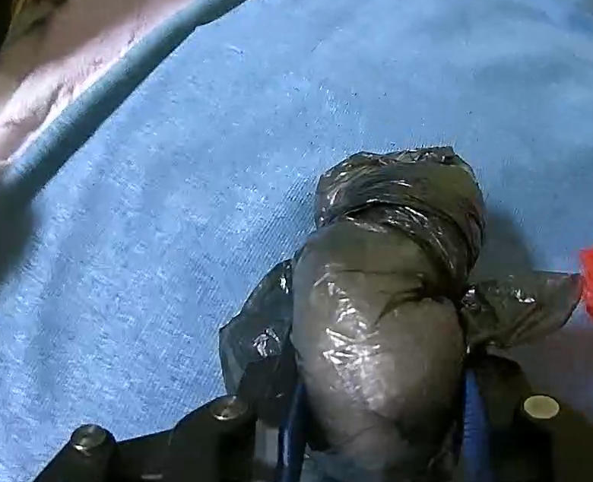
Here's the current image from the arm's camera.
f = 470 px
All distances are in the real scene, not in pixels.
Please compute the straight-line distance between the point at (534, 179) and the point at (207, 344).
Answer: 177 millimeters
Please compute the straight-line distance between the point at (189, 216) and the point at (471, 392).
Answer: 126 millimeters
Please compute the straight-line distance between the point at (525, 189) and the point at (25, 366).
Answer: 230 millimeters
